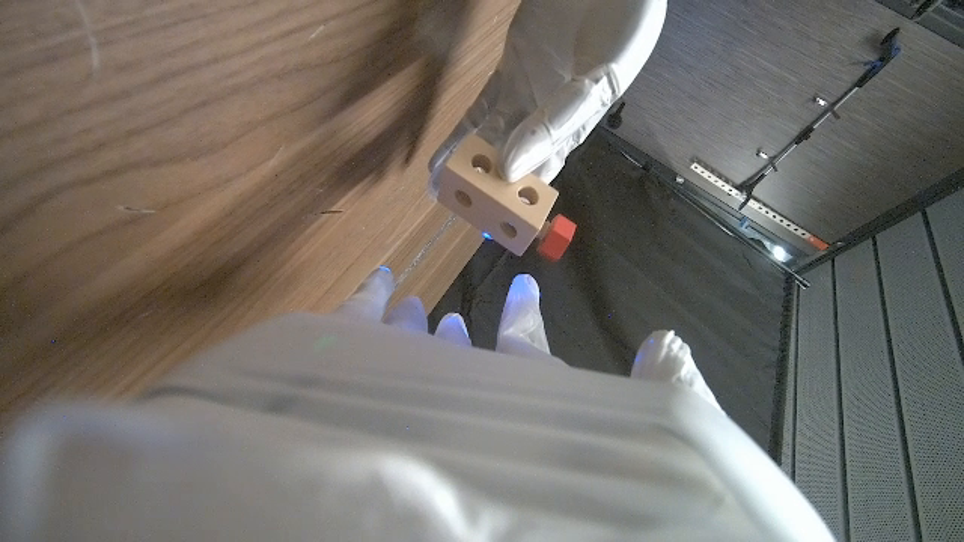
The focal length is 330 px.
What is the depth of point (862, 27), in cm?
134.7
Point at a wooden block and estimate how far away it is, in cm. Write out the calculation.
Pixel: (497, 193)
Edges: (446, 162), (542, 227)
Span in the image = √((542 - 446)² + (227 - 162)²) = 116 px
Real span ≈ 6.8 cm
Depth = focal length × real span / span in the image = 330 × 6.8 / 116 = 19.3 cm
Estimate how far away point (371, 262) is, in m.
0.340
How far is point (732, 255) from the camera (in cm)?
101.7
